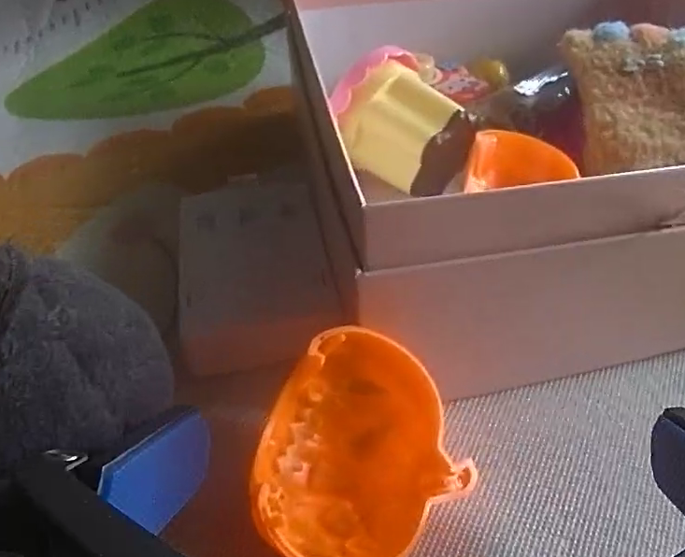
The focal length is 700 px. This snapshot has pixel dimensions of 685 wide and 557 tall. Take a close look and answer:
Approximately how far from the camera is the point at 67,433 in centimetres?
12.8

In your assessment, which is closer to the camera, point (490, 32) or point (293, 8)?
point (293, 8)

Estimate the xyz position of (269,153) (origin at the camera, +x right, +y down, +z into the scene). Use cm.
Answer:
(-3.2, -5.4, 30.2)

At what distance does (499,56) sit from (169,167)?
165 millimetres

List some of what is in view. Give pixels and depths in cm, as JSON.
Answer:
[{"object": "orange translucent shell", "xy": [347, 454], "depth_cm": 16.1}, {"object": "small white box", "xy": [249, 272], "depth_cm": 21.5}, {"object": "pink box", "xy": [613, 272], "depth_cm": 16.9}, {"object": "tan knitted glove", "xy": [650, 94], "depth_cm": 24.5}]

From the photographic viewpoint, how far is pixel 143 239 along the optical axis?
25.8 cm

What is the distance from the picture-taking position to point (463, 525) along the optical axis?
0.532 feet

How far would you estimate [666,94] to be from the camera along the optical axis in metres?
0.24

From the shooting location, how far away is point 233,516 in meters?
0.17

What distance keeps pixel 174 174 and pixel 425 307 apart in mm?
165

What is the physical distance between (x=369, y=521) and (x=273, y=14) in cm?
33.5

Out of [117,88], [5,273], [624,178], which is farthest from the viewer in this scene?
[117,88]

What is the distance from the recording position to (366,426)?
0.534 feet

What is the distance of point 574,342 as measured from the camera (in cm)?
18.4

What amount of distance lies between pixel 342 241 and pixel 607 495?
0.312 ft

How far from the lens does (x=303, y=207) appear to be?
9.43 inches

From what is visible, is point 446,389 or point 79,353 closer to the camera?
point 79,353

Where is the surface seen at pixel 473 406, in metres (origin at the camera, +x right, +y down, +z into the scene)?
(0.036, 0.036, 0.190)
